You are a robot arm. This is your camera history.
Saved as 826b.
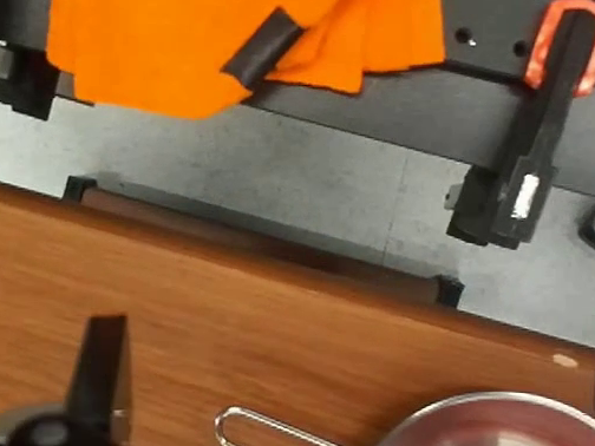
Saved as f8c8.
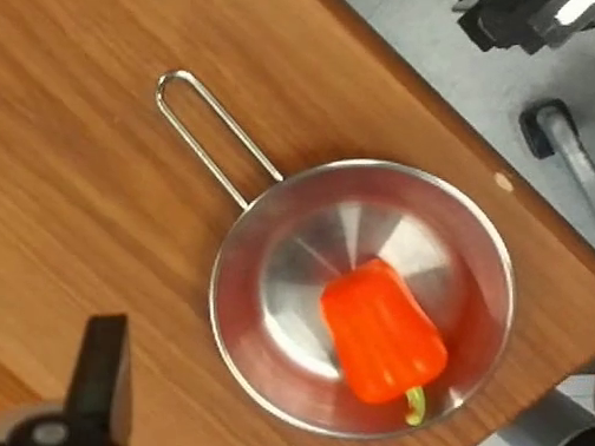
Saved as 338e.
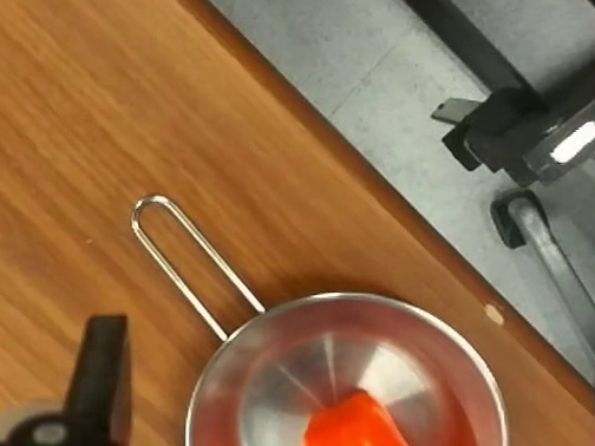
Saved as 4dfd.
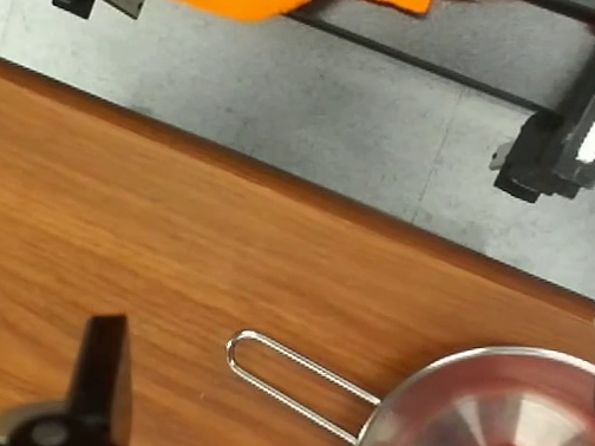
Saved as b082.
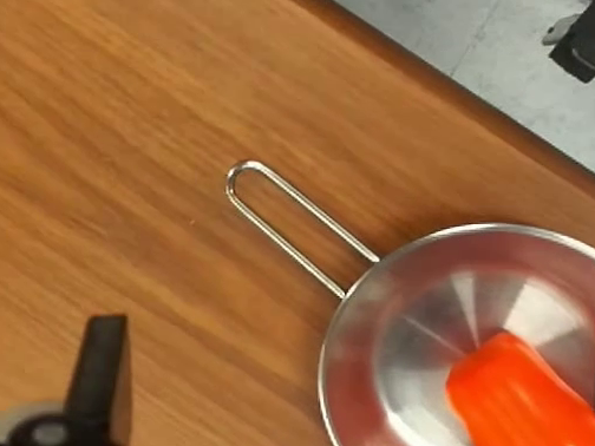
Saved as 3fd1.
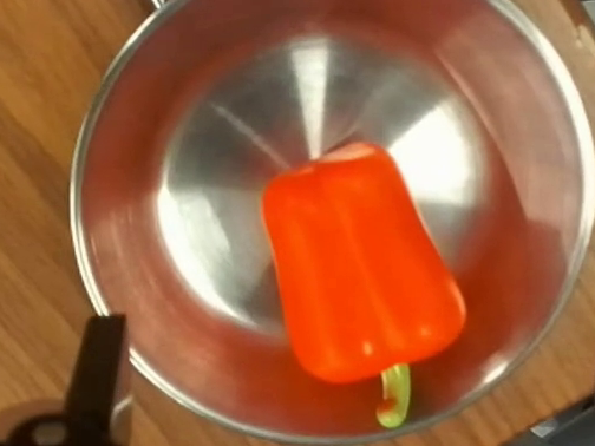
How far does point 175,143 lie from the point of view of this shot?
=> 9.8 in
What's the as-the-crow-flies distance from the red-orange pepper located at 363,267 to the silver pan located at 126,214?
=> 2.8 in
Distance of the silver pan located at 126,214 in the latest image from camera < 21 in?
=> yes
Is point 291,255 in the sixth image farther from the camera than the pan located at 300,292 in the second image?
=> no
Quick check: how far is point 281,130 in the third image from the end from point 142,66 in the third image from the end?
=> 8.5 in
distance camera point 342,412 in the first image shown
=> 16.3 in
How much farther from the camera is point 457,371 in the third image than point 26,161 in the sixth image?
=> 4.7 in
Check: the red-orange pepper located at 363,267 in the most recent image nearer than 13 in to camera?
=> yes
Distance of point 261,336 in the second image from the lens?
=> 16.9 in
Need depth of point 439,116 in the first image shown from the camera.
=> 16.0 in
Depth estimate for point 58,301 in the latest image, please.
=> 10.7 in
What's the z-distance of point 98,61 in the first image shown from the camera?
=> 15.5 in
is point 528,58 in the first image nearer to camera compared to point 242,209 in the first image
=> yes
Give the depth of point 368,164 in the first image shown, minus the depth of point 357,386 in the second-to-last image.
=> 32.1 in
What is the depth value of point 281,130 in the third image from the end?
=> 46.8 in
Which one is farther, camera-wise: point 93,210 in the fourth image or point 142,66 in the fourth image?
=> point 142,66 in the fourth image
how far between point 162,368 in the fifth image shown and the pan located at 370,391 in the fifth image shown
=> 3.9 in
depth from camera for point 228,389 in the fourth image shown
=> 15.9 in
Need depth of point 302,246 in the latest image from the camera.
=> 8.9 in
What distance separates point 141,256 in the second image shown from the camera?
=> 17.0 in
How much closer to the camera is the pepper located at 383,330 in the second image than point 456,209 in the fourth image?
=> 30.8 in
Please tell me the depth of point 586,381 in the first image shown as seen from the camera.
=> 16.0 in
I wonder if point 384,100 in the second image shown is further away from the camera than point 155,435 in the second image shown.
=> no
